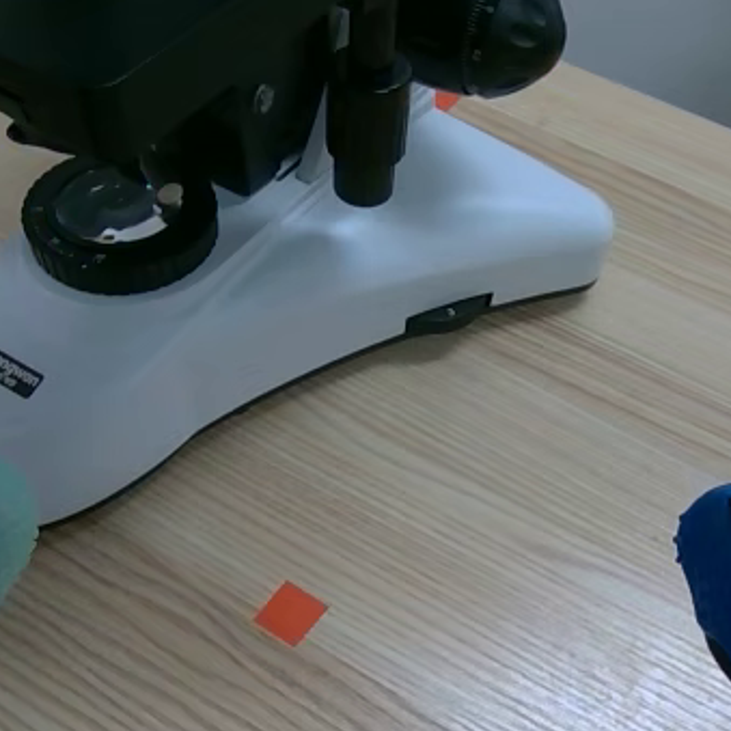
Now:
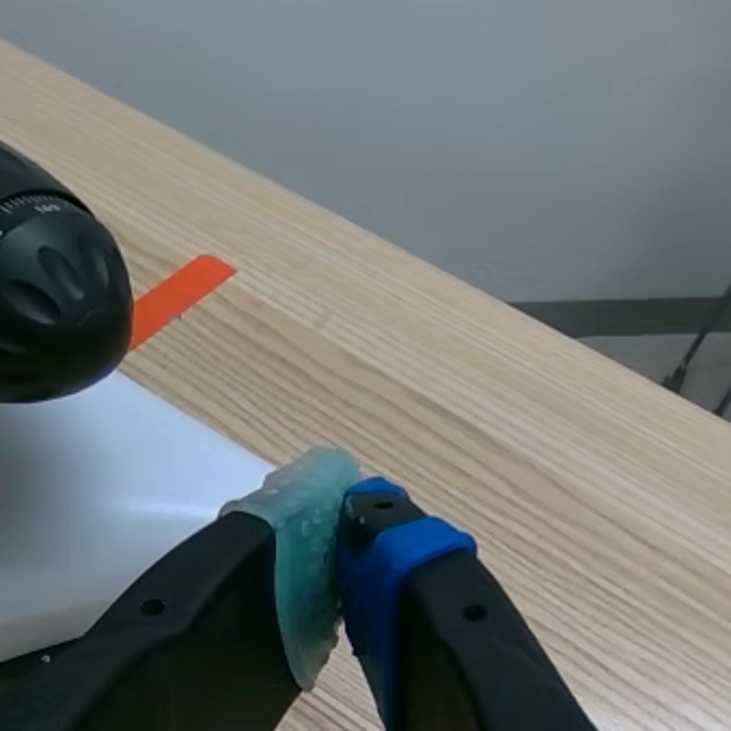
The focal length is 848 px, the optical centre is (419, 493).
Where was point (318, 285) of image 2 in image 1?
[532, 95]
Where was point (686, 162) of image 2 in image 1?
[728, 41]
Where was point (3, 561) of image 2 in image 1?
[439, 229]
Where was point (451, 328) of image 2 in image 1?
[639, 122]
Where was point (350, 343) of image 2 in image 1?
[569, 133]
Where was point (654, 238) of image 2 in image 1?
hidden
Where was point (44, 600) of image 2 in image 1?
[462, 257]
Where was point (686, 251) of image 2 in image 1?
hidden
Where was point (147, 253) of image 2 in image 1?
hidden
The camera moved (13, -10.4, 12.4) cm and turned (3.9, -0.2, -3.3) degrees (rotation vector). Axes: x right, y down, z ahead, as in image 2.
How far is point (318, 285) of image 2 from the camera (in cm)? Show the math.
Same point in image 1: (532, 95)
Lens distortion: small
With the camera's turn undone = (532, 95) rotated by (-3.9, 0.2, 3.3) degrees = (552, 170)
Parallax in x = 552 - 318 = 234 px
Pixels from centre = 552 - 419 = 133 px
Depth = (focal length · move right - pixels from centre · move ahead) / parallax = (848 · 13 - 133 · 12.4) / 234 = (11024 - 1649.2) / 234 = 9374.8 / 234 = 40.1 cm
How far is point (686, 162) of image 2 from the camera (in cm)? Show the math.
Same point in image 1: (728, 41)
Lens distortion: too large to triangulate
Depth by eye ≈ 116.3 cm
